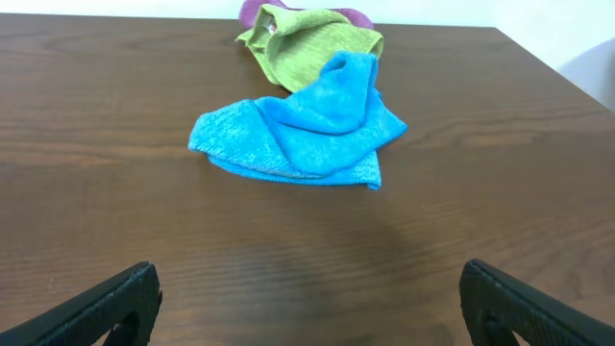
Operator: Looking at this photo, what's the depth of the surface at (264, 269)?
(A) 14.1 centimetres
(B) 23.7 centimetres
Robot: B
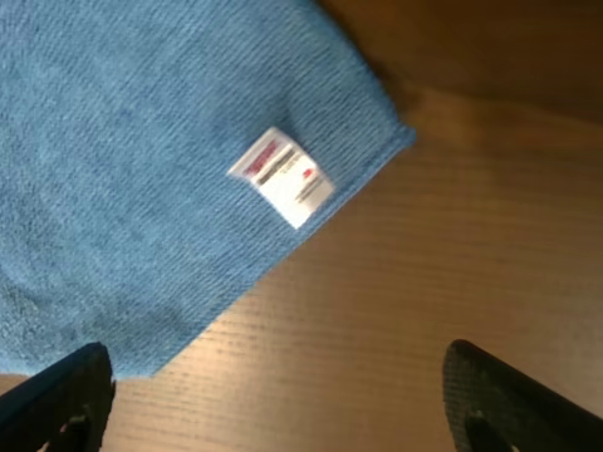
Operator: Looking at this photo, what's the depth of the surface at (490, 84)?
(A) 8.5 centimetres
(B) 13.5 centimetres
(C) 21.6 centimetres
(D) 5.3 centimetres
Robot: B
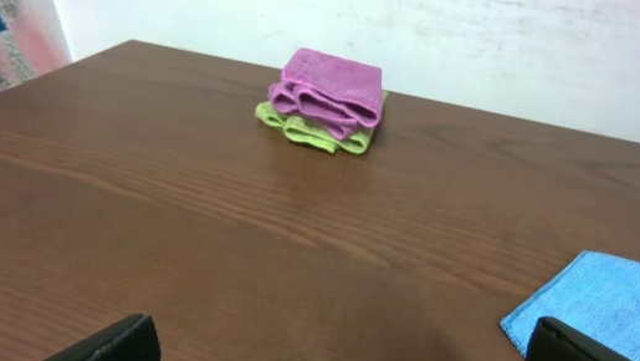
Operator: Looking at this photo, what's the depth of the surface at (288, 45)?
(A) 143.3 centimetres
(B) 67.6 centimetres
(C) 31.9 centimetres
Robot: B
